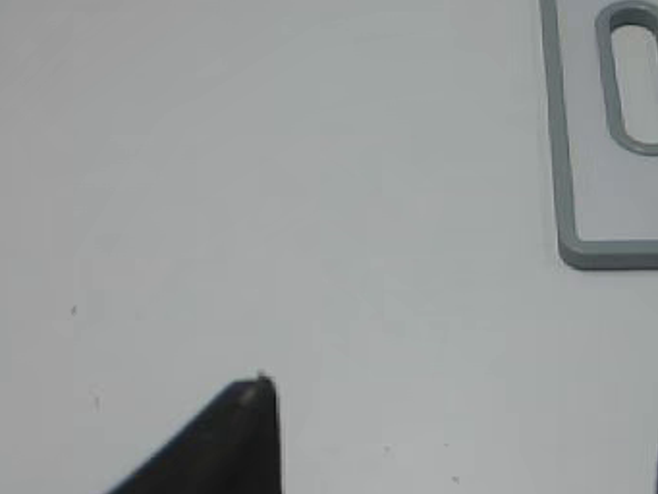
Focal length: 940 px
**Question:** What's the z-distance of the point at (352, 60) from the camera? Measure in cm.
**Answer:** I'd say 49.8 cm.

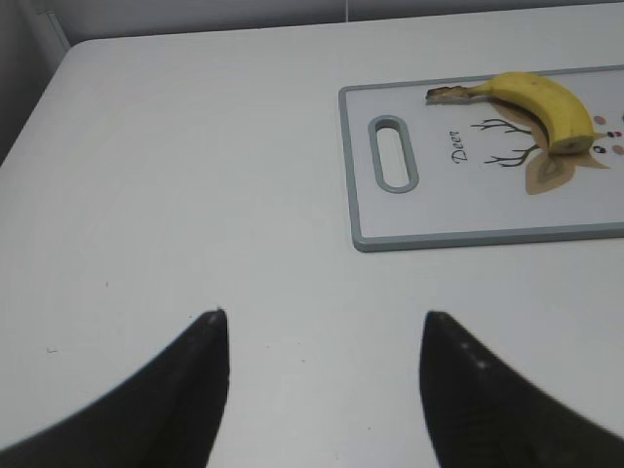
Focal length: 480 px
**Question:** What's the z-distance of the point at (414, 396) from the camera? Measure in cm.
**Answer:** I'd say 32.4 cm.

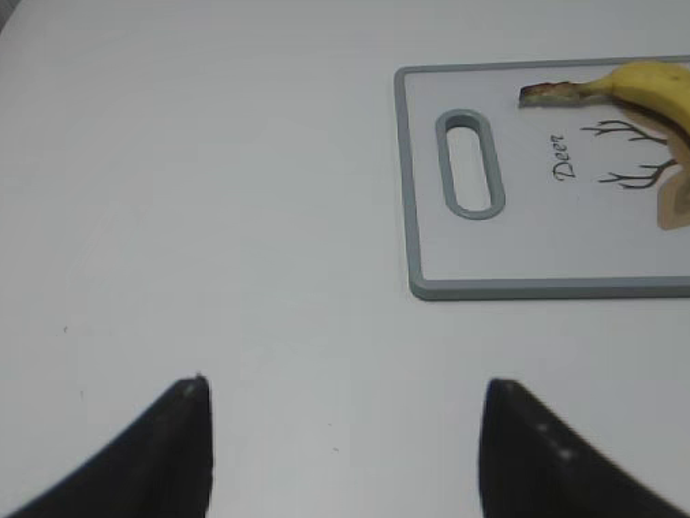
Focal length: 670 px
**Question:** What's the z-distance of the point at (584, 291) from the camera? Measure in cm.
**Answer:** I'd say 40.0 cm.

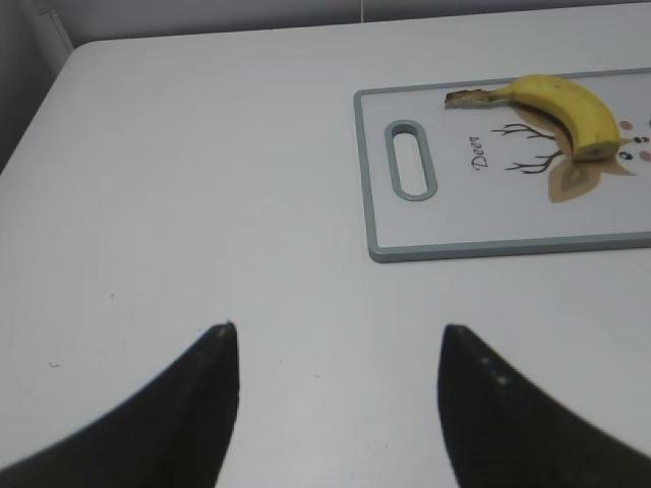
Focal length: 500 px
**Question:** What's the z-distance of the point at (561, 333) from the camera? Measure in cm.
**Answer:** I'd say 35.6 cm.

